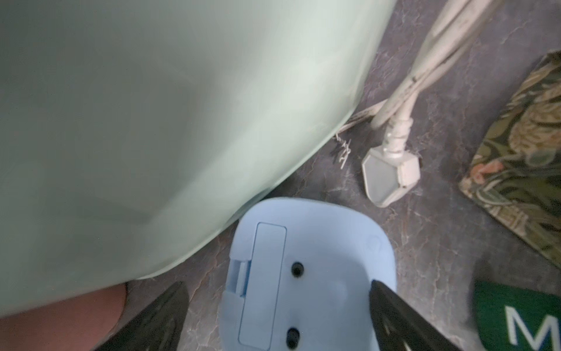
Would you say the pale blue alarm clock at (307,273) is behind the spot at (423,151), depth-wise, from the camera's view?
No

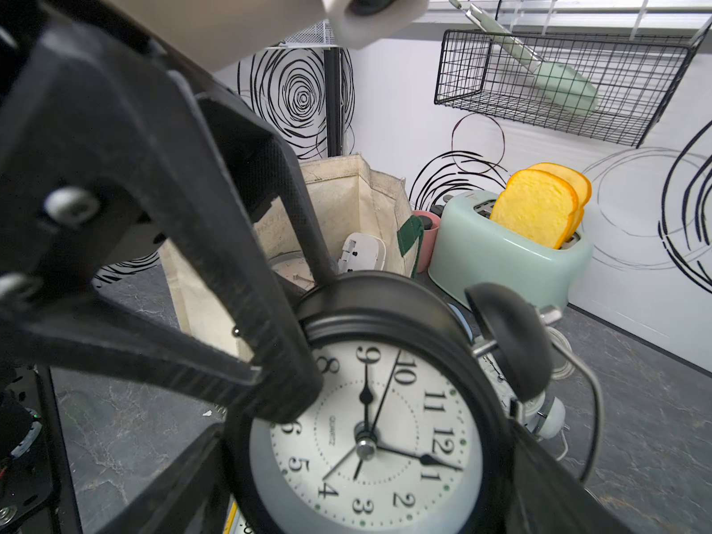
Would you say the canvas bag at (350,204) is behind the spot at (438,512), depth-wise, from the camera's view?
Yes

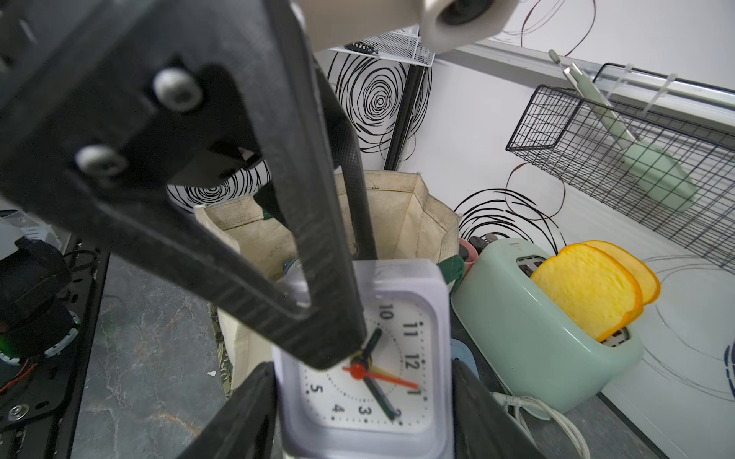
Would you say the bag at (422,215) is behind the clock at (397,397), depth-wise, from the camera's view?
Yes

